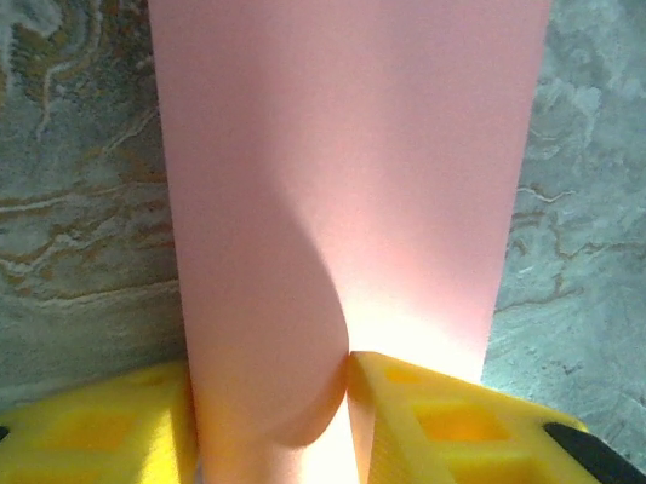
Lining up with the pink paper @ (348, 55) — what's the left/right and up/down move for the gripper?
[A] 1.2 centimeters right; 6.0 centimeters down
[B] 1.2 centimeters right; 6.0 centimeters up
B
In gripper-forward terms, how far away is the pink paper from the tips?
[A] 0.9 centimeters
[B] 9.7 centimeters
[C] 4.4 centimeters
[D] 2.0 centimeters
A
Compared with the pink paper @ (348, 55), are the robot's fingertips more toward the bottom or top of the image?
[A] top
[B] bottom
B
